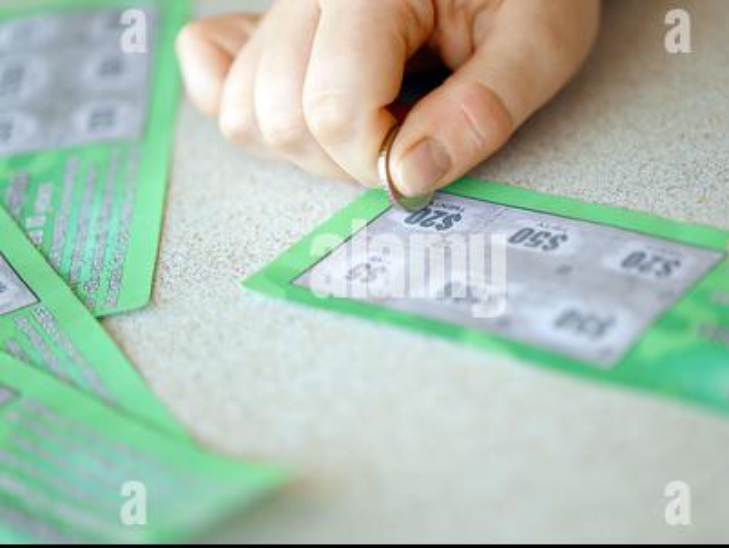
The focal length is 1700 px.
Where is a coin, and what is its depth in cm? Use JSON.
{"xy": [388, 178], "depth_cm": 44.5}
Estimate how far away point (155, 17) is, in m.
0.594
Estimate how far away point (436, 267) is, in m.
0.429
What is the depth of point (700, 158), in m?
0.462
